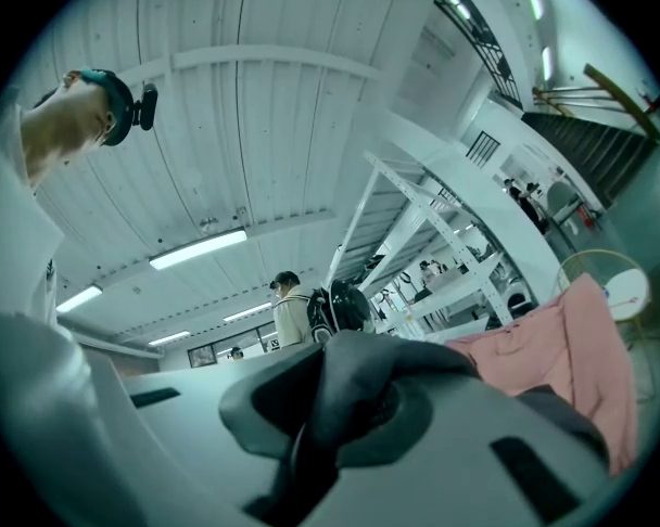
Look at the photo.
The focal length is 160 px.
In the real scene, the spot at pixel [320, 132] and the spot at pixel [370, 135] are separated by 54 centimetres, point to point.
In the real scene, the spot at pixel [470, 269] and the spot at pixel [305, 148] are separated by 189 centimetres, point to point.
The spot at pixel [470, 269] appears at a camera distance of 63 centimetres.
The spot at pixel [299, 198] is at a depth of 215 centimetres.
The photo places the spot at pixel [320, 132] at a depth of 150 centimetres.
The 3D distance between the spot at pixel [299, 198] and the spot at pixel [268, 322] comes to 431 centimetres.
